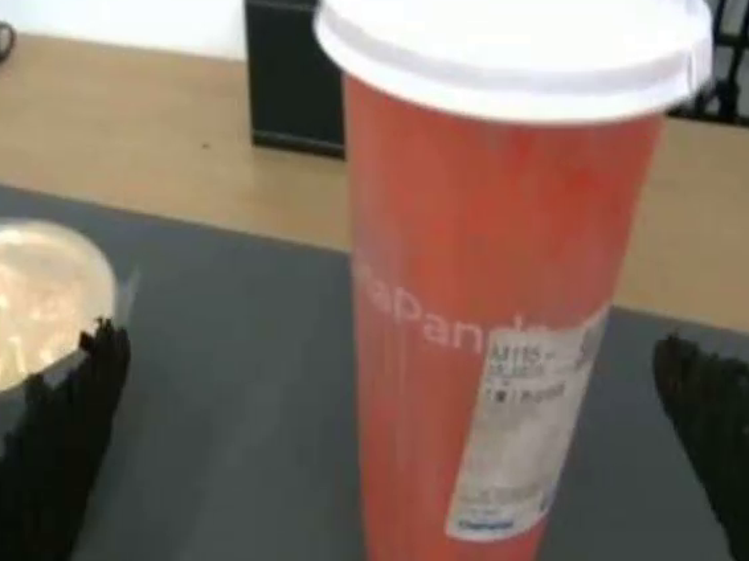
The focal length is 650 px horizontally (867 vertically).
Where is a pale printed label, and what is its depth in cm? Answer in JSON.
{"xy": [536, 368], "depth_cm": 15.6}
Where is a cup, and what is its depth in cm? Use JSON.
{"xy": [514, 64], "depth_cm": 11.8}
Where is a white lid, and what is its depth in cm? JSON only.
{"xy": [553, 11], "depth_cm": 12.1}
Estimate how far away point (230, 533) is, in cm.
28.2
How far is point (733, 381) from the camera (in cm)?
10.5
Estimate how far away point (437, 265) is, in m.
0.147
